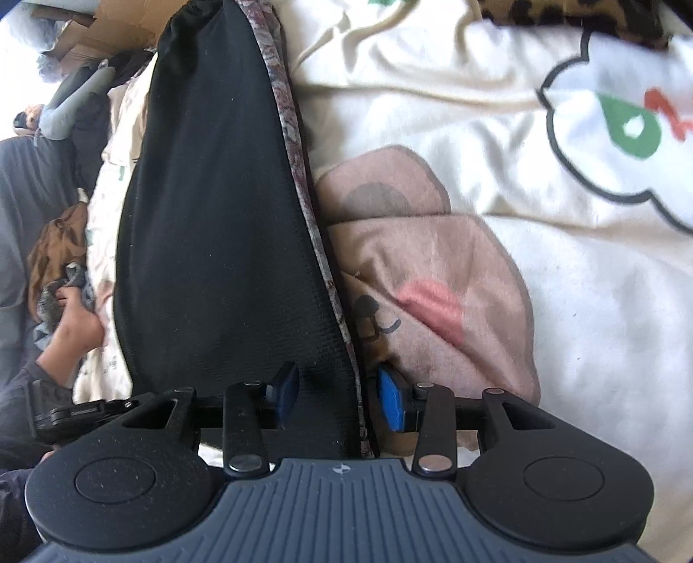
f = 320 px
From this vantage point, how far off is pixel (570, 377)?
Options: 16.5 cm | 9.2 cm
9.2 cm
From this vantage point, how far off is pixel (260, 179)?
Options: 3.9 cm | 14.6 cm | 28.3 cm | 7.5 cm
14.6 cm
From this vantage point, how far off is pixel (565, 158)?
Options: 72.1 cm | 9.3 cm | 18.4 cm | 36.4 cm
9.3 cm
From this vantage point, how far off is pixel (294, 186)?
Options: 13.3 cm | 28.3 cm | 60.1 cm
13.3 cm
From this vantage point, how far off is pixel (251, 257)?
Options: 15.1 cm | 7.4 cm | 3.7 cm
15.1 cm
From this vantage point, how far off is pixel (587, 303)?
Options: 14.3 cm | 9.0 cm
9.0 cm
